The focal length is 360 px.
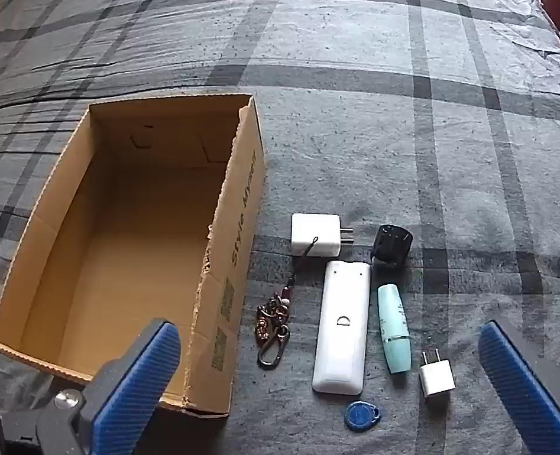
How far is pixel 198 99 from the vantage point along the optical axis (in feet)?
1.189

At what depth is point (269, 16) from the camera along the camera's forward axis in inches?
24.33

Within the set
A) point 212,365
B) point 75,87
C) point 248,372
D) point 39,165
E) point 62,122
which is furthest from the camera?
point 75,87

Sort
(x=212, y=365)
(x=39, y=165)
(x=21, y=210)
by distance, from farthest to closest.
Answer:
(x=39, y=165), (x=21, y=210), (x=212, y=365)

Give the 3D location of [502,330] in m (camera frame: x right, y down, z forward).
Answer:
(0.068, 0.033, 0.095)

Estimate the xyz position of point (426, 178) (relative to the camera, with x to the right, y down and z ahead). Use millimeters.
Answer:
(175, -59, 411)

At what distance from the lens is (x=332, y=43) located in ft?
1.837

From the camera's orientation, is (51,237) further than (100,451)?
Yes

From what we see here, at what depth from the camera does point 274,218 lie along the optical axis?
409mm

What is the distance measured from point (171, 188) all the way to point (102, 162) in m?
0.100

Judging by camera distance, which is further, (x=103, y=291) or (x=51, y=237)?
(x=103, y=291)

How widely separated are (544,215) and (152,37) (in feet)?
2.452

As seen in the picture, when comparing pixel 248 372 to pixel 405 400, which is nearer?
pixel 405 400

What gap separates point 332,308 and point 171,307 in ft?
0.547

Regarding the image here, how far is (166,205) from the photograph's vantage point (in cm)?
43.2

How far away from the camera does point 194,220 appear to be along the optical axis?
0.418 meters

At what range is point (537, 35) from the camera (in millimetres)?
539

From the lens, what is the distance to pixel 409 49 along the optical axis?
1.773 feet

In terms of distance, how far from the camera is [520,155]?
413 mm

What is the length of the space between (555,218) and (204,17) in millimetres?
713

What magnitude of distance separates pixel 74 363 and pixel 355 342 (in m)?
0.310

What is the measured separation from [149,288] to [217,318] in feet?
0.465

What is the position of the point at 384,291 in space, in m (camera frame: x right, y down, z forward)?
(0.100, 0.062, 0.340)
